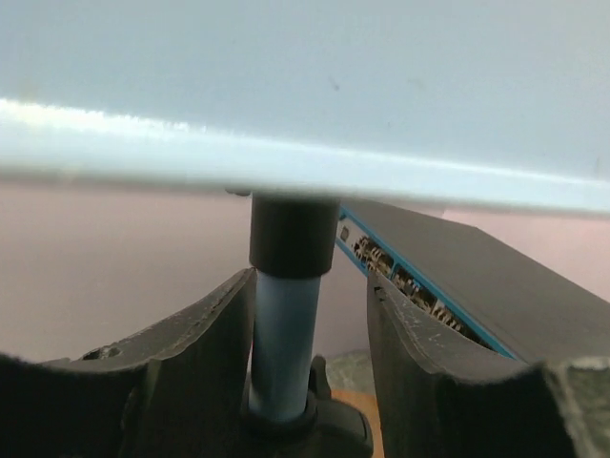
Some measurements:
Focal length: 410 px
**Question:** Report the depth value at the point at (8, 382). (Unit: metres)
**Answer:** 0.040 m

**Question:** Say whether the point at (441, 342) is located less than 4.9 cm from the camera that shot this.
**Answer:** No

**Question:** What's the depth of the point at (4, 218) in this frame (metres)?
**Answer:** 0.414 m

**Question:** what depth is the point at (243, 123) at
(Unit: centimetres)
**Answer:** 9.5 cm

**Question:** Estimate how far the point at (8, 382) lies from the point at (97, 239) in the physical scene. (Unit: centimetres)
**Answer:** 47.1 cm

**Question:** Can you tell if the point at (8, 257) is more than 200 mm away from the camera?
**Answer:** Yes

